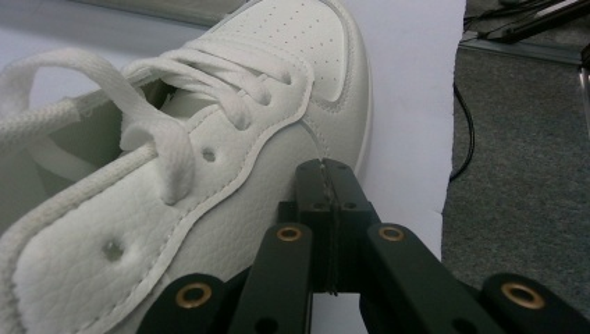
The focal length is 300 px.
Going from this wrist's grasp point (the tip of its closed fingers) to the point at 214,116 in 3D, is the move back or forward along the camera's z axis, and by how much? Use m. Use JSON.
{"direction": "back", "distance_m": 0.020}

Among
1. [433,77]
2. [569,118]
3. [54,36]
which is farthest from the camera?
[569,118]

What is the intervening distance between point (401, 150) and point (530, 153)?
994 mm

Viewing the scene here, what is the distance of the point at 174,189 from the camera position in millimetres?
75

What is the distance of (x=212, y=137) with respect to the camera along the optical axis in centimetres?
8.8

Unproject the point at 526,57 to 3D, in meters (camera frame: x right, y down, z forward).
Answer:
(0.850, -0.398, 1.098)

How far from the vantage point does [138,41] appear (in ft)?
0.757

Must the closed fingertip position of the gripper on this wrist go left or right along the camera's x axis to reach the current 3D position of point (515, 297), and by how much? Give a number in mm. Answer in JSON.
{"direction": "right", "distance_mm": 31}

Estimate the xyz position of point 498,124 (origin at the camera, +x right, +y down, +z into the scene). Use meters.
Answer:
(0.661, -0.136, 0.971)

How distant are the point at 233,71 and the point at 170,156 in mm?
46

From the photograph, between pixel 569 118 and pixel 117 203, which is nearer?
pixel 117 203

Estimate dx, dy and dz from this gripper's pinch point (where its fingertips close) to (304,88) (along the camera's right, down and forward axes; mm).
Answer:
(-5, -39, 14)

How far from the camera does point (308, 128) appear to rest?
119 mm

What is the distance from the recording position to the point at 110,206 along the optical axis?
67mm

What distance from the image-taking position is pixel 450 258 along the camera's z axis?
2.603ft

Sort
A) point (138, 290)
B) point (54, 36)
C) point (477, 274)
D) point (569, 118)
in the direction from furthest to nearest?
1. point (569, 118)
2. point (477, 274)
3. point (54, 36)
4. point (138, 290)

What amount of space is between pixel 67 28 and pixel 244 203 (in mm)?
262

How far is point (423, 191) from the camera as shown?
0.167m

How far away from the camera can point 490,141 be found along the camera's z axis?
0.946 m

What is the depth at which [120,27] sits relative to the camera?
240 mm

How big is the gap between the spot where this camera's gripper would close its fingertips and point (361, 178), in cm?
6.6

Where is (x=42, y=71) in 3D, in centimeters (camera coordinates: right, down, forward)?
(-18.4, -6.9, 21.9)

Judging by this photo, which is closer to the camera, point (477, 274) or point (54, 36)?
point (54, 36)

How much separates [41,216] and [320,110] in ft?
0.328

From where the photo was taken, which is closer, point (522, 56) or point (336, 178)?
point (336, 178)

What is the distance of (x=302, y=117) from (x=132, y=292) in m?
0.080

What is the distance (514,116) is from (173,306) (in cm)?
120.5
